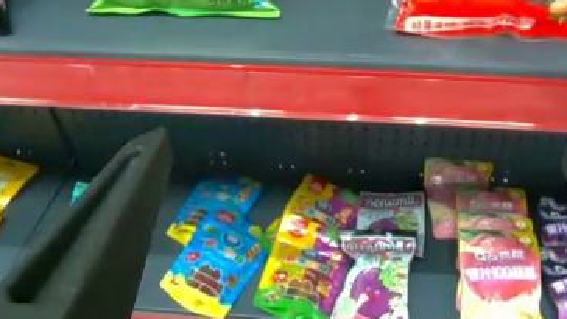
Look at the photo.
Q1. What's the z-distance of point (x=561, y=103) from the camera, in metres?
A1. approximately 0.369 metres

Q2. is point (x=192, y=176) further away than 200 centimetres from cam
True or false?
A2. false

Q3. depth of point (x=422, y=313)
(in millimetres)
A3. approximately 670 millimetres

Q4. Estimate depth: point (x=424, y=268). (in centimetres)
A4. approximately 72.8 centimetres

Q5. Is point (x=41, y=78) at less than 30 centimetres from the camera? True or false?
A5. false

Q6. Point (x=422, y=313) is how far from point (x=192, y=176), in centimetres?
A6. approximately 44.8 centimetres

